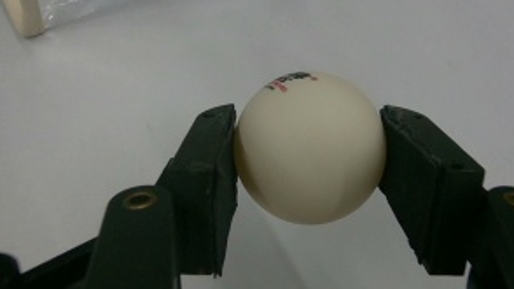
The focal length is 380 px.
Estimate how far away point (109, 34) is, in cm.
18.9
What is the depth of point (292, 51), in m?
0.197
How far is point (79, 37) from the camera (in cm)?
18.6
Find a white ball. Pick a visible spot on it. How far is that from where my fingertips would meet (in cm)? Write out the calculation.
Where the fingertips would meet: pixel (307, 135), depth ~ 11.2 cm
White ball: pixel (310, 142), depth ~ 7.0 cm
Forward = object depth - fingertip depth = 7.0 - 11.2 = -4.2 cm
Right of the fingertips ~ -0.3 cm
Down from the fingertips ~ -0.1 cm
Distance = sqrt(forward**2 + right**2 + down**2) = sqrt((-4.2)**2 + (-0.3)**2 + (-0.1)**2) = 4.2 cm
